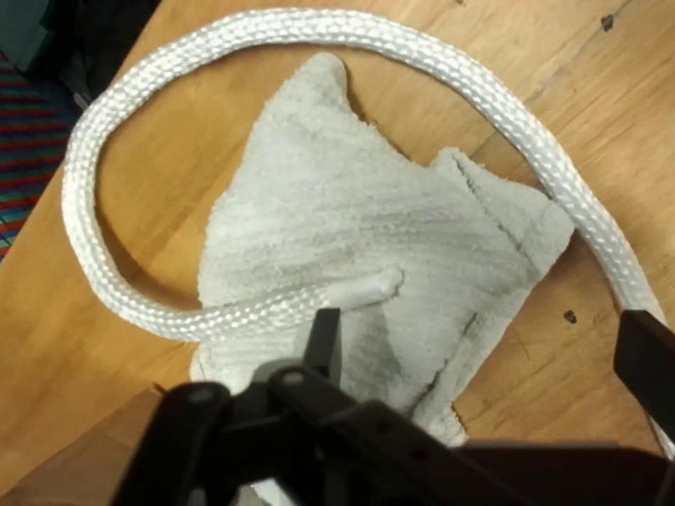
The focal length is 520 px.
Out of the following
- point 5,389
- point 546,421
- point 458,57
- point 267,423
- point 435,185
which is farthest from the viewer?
point 5,389

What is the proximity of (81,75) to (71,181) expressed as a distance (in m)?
1.103

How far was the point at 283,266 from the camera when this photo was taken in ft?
0.643

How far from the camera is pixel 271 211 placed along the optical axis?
0.188 m

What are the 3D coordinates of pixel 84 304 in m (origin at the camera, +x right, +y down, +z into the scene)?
(-0.137, 0.028, 0.294)

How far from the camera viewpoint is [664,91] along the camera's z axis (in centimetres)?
17.8

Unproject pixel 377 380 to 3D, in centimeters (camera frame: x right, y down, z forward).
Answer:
(1.5, 4.7, 19.0)

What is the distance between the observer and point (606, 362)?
209 mm

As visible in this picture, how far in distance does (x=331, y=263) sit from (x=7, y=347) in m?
0.239

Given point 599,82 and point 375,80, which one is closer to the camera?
point 599,82

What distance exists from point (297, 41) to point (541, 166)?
110 mm

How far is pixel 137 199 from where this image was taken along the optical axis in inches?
10.41

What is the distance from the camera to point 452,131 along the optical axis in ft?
0.677

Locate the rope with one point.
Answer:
(500, 109)

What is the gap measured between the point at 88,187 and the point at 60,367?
11.7 cm

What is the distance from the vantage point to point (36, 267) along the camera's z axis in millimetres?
298

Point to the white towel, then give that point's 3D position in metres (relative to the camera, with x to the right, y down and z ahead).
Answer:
(354, 225), at (0.006, -0.010, 0.181)

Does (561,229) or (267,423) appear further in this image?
(561,229)

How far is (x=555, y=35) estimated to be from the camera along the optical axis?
0.185 meters
